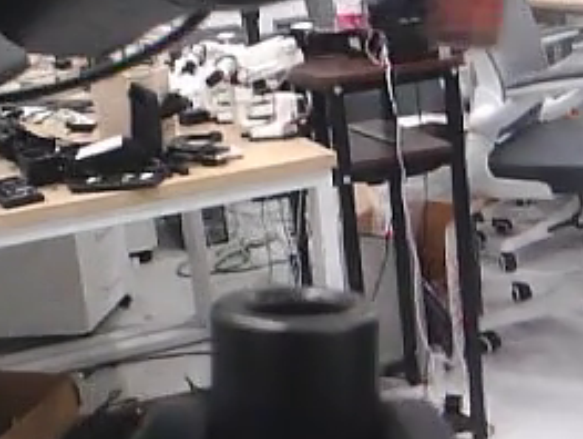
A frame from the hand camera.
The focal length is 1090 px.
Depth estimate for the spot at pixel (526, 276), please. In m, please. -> About 3.11 metres.
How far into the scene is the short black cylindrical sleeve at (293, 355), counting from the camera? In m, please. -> About 0.10 metres.
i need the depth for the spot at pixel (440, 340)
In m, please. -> About 2.66 metres.
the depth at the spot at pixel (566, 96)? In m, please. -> About 2.59 metres.
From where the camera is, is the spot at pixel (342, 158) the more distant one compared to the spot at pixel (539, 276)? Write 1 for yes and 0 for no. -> 0
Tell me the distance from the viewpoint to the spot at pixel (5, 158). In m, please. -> About 2.08 metres.
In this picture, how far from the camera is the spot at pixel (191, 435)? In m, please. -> About 0.11 metres.
